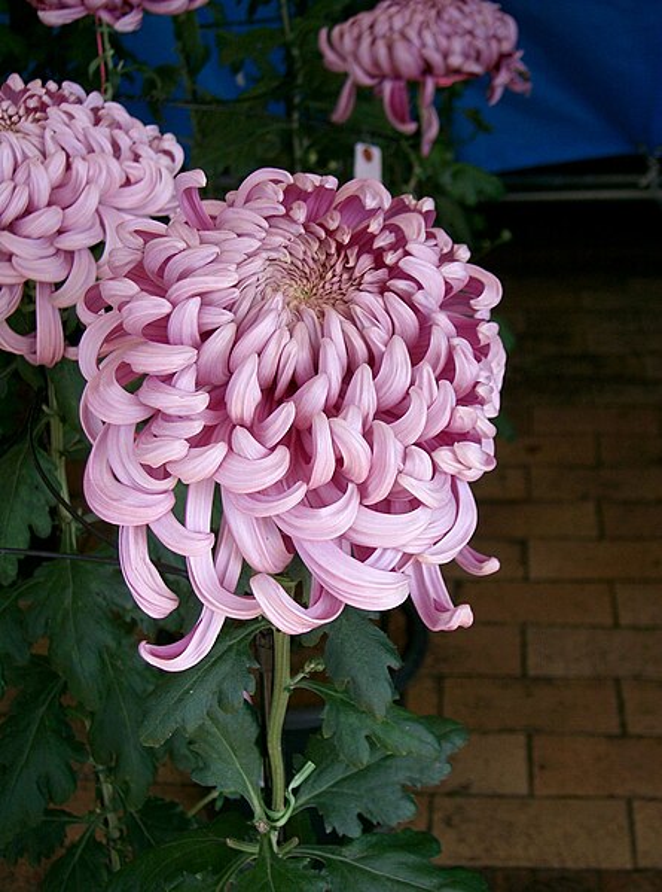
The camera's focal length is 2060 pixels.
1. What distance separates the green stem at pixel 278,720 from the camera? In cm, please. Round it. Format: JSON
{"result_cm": 103}
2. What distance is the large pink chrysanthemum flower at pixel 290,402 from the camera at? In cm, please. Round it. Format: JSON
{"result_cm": 85}
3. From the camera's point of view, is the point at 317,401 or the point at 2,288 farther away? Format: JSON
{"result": "point at 2,288"}
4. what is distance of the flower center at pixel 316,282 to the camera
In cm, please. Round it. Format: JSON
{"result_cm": 90}
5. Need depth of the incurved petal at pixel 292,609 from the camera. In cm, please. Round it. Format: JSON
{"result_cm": 88}
